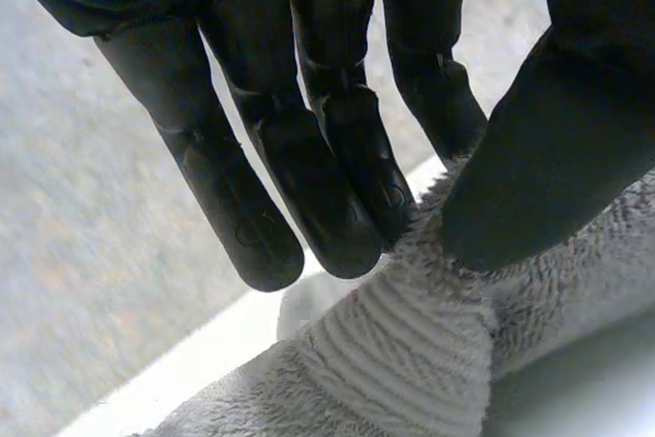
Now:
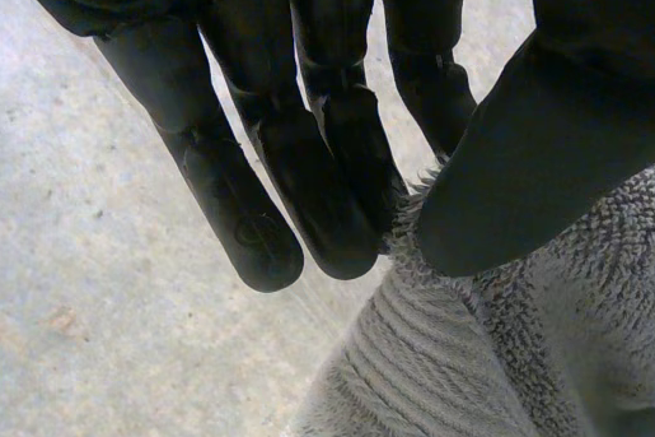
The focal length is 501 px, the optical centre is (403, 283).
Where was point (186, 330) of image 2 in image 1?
[81, 80]
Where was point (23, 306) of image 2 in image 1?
out of view
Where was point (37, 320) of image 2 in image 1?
out of view
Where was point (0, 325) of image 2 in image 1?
out of view
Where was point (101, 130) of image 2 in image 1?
out of view
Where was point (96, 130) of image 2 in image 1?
out of view
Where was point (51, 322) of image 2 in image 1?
out of view
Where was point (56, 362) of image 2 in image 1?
out of view
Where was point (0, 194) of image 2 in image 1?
out of view
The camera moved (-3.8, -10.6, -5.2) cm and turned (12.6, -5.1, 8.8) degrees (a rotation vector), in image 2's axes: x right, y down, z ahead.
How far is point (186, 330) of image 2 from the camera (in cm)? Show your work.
Match in image 1: (81, 80)
Lens distortion: small
Corrected for the turn = (81, 80) rotated by (-12.6, 5.1, -8.8) degrees = (138, 248)
Shift in y = 248 − 330 = -82 px
Pixels from centre = 248 − 283 = -35 px
Depth = (focal length × move down − pixels from centre × move ahead) ÷ shift = (501 × (-10.6) − (-35) × (-5.2)) ÷ (-82) = (-5310.6 − 182) ÷ (-82) = -5492.6 ÷ (-82) = 67.0 cm
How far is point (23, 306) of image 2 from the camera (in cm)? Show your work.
Match in image 1: out of view, so can't triangulate
Depth by eye ≈ 59.7 cm
